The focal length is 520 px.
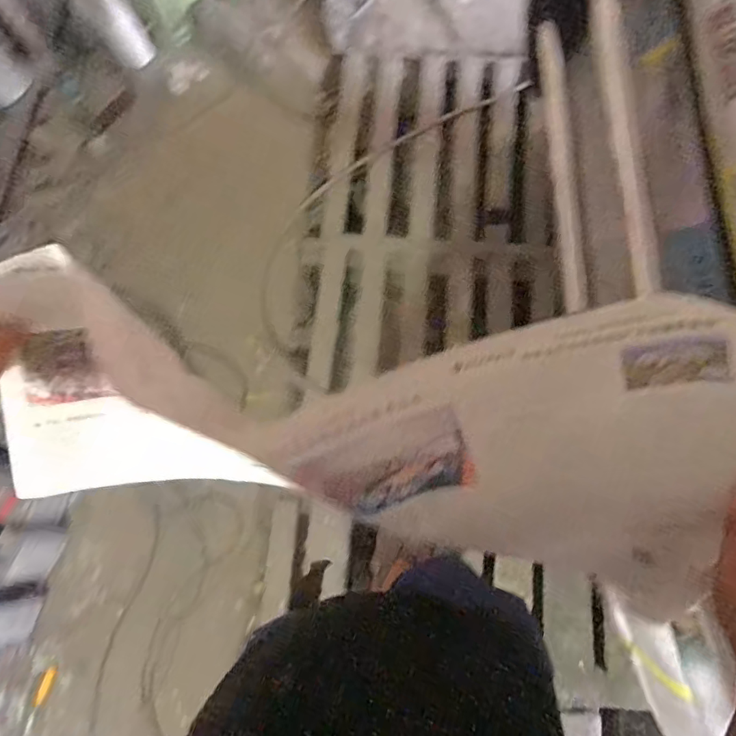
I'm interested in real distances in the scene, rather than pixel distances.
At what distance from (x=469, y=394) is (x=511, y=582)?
1.102 meters

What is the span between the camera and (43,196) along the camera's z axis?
175.0 centimetres

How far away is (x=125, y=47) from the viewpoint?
1812 millimetres

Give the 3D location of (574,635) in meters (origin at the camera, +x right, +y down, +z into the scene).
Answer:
(0.498, 0.638, 1.247)

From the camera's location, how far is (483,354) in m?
0.334

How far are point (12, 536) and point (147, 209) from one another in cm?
106.8

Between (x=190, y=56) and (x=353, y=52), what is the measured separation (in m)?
0.606

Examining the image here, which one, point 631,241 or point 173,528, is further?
point 173,528

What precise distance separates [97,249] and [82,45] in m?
0.770

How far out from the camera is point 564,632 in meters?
1.260

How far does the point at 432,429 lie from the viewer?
372 millimetres

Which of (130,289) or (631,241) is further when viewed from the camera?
(130,289)

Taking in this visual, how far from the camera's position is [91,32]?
1.829 metres

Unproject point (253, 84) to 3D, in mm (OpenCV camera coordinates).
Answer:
(-414, -1040, 1882)

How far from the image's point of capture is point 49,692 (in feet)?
4.426

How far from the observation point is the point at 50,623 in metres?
1.411

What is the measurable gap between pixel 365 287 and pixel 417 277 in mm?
180

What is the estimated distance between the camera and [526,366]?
0.335 metres

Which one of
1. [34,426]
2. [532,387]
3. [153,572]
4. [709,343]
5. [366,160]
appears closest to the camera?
[709,343]

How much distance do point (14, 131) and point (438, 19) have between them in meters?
1.509

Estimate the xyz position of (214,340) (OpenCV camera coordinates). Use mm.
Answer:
(-457, -87, 1603)

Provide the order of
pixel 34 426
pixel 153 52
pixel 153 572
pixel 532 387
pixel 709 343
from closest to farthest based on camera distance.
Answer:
pixel 709 343 → pixel 532 387 → pixel 34 426 → pixel 153 572 → pixel 153 52

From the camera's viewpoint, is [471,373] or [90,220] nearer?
[471,373]
